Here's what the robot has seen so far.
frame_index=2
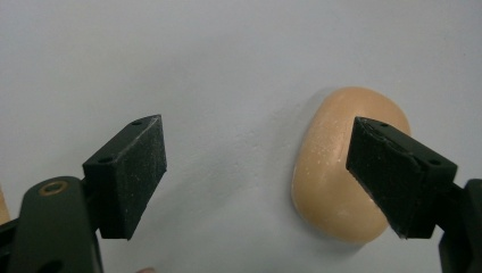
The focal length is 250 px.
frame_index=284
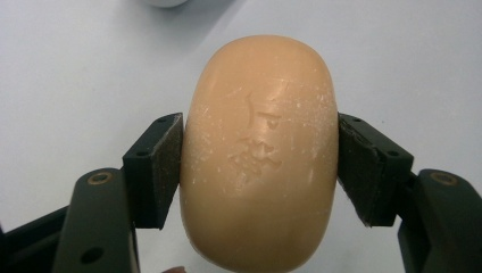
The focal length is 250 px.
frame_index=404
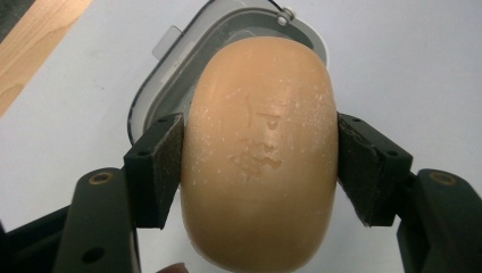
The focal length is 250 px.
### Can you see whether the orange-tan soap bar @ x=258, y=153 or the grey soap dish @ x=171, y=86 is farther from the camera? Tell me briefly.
The grey soap dish, it's more distant.

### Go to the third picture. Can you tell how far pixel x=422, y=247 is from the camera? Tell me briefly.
About 64 millimetres from the camera.

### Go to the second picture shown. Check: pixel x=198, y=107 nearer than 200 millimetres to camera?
Yes.

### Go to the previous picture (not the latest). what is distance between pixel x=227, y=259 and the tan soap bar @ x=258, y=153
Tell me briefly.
Roughly 38 millimetres.

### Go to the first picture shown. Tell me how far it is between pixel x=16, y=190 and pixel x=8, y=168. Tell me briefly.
roughly 13 millimetres

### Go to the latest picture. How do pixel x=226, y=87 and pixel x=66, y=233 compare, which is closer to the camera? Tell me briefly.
Pixel x=66, y=233 is nearer the lens.

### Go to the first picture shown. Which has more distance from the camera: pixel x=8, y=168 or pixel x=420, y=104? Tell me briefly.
I'd go with pixel x=420, y=104.

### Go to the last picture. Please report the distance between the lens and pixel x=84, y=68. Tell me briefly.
Maybe 204 millimetres.

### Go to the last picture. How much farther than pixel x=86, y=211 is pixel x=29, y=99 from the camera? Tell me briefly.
Roughly 143 millimetres farther from the camera.

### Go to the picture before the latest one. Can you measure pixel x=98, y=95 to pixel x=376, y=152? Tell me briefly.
About 220 millimetres.

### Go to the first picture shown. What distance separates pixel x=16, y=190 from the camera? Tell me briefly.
Around 127 millimetres.

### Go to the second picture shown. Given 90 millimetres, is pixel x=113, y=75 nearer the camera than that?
No.

